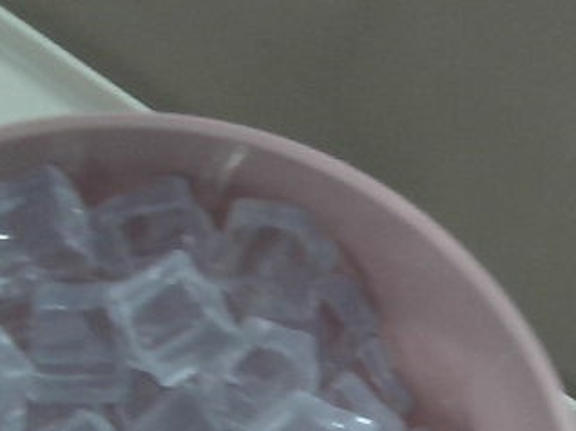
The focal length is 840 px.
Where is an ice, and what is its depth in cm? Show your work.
Pixel: (24, 227)
Endpoints: (8, 180), (37, 281)
Apparent size = √((37 − 8)² + (281 − 180)²) = 105 px
Physical size ≈ 2.4 cm
Distance from the camera = focal length × physical size / apparent size = 840 × 2.4 / 105 = 19.2 cm
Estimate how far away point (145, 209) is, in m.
0.20
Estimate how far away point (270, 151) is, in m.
0.18
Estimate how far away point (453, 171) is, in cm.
28.3
